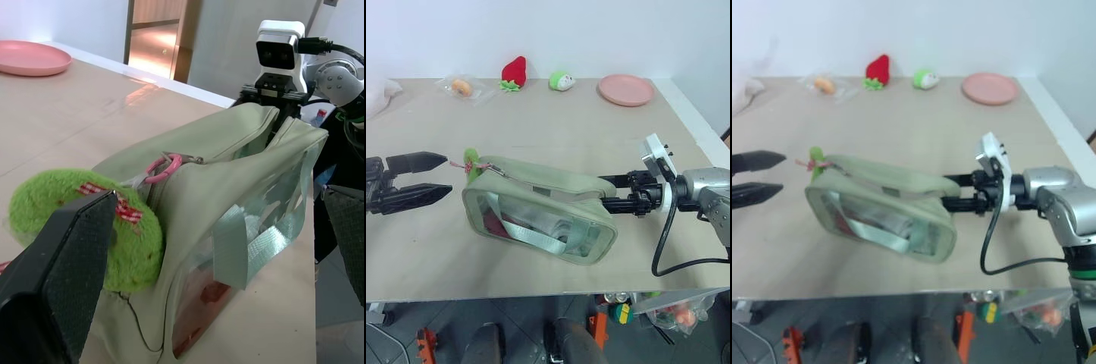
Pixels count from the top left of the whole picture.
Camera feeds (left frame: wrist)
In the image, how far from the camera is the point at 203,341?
242 millimetres

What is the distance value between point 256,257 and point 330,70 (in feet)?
0.857

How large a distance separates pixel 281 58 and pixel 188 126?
0.529ft

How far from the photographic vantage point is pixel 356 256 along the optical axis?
3.16 inches

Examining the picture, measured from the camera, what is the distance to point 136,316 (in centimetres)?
16.3

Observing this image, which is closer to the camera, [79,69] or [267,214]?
[267,214]

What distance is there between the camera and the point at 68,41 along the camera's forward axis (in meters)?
0.912

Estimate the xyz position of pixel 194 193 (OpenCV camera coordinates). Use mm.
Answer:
(6, 6, 149)

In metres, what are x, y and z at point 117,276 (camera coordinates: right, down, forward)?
(-0.030, 0.044, 0.140)

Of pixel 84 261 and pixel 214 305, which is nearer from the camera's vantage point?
pixel 84 261

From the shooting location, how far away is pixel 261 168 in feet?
0.594

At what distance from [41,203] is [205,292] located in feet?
0.479

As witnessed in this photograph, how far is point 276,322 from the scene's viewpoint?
0.884ft

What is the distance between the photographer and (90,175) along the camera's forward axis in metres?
0.136

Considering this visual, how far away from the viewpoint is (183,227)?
141 millimetres

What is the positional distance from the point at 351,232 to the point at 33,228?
0.126 m

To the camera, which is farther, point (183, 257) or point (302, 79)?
point (302, 79)
